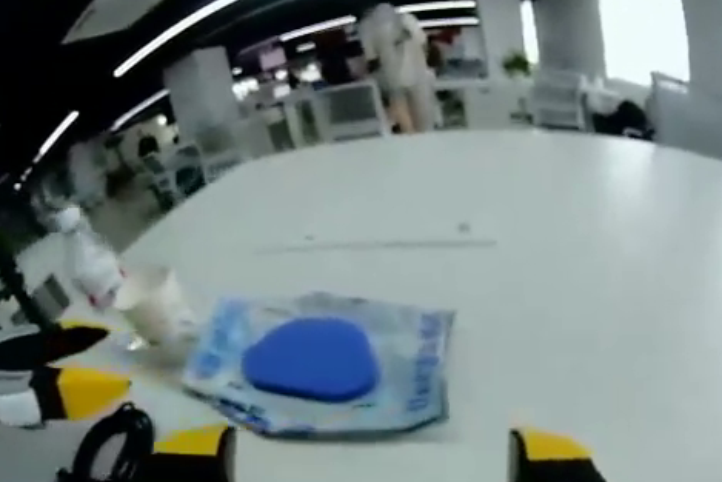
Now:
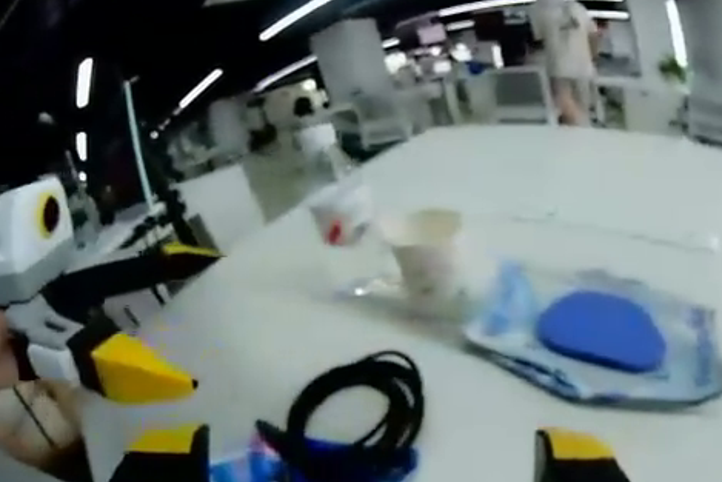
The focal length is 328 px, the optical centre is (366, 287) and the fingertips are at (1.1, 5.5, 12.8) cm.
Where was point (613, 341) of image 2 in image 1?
[316, 370]
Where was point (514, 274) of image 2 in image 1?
[235, 313]
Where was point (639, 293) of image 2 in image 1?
[362, 311]
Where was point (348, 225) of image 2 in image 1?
[100, 291]
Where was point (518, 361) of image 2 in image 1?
[222, 400]
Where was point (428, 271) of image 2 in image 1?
[151, 325]
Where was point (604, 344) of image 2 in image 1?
[305, 374]
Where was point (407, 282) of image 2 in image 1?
[143, 337]
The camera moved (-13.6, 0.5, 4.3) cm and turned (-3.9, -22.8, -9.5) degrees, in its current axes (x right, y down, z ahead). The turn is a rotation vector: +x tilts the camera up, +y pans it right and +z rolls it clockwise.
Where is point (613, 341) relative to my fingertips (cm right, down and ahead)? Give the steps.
Match in image 1: (316, 370)
Lens distortion: too large to triangulate
Depth: about 18.9 cm
Right of the camera: about 18.2 cm
Down from the camera: about 3.9 cm
Offset = (right, down, depth) - fingertips = (18.2, 3.9, 18.9) - (1.1, 5.5, 12.8) = (17.1, -1.6, 6.1) cm
Between the fingers? no
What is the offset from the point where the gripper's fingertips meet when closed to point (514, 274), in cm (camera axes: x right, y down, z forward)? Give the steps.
Match in image 1: (235, 313)
Lens distortion: too large to triangulate
Depth: about 26.9 cm
Right of the camera: about 13.1 cm
Down from the camera: about -1.1 cm
Offset = (right, down, depth) - fingertips = (13.1, -1.1, 26.9) - (1.1, 5.5, 12.8) = (12.0, -6.6, 14.1) cm
Between the fingers? no
